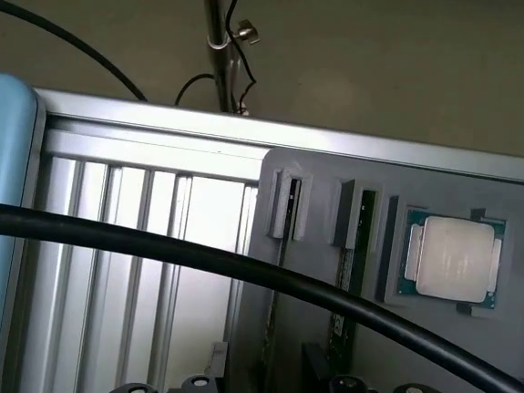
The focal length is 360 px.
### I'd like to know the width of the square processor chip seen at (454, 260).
0.05 m

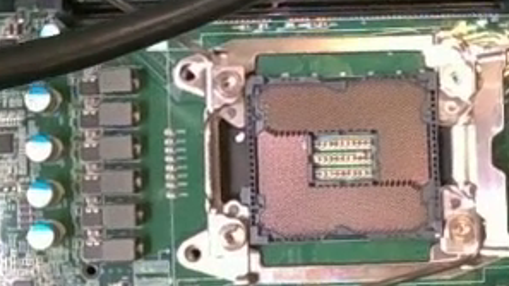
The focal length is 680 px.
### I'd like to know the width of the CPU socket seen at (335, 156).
0.09 m

